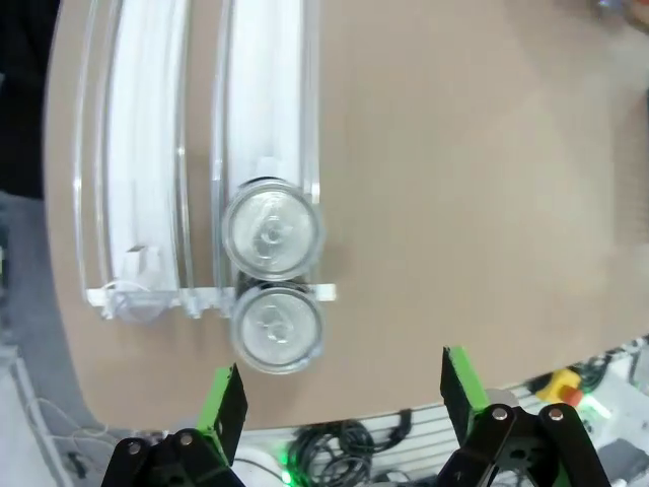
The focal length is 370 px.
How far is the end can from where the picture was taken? 8.2 inches
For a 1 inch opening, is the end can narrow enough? no
